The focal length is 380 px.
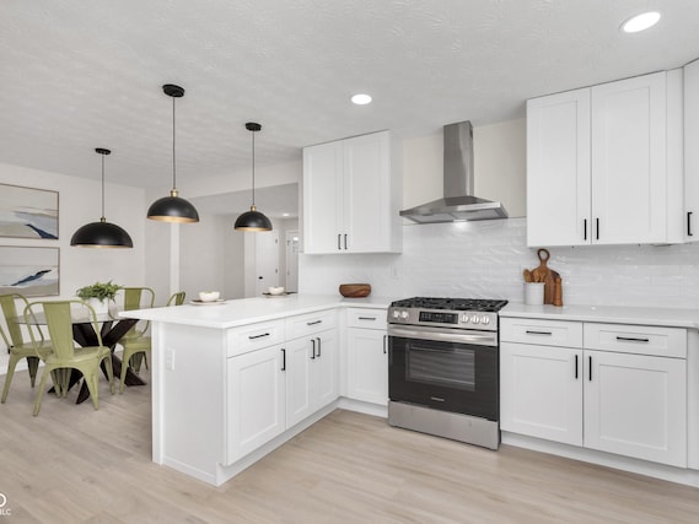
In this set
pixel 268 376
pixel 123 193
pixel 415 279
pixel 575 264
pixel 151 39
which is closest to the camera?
pixel 151 39

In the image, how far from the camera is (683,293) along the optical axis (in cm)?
260

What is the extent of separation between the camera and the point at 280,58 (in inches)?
87.9

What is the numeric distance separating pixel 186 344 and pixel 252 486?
91cm

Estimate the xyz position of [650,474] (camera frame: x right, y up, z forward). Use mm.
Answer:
(1802, -1272, 2248)

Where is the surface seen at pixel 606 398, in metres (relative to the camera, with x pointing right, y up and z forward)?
(1.56, -0.83, 2.29)

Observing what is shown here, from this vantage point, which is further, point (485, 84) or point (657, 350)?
point (485, 84)

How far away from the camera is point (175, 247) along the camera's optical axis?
19.3 ft

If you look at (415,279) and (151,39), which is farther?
(415,279)

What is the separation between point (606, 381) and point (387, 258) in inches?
80.5

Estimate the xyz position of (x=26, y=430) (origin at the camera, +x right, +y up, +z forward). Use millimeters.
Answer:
(-2451, -1277, 2908)

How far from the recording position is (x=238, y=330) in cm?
223

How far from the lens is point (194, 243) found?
23.4ft

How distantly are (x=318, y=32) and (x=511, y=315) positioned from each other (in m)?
2.08

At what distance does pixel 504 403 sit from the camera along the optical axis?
2.61m

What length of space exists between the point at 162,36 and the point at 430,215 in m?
2.14

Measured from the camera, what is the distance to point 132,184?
567cm

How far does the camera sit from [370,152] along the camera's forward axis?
348cm

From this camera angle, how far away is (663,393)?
7.02ft

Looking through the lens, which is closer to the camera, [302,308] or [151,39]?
[151,39]

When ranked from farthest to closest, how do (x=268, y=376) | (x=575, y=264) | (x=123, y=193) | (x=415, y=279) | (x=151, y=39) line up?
1. (x=123, y=193)
2. (x=415, y=279)
3. (x=575, y=264)
4. (x=268, y=376)
5. (x=151, y=39)

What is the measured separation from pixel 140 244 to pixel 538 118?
18.8ft

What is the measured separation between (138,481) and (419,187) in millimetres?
3097
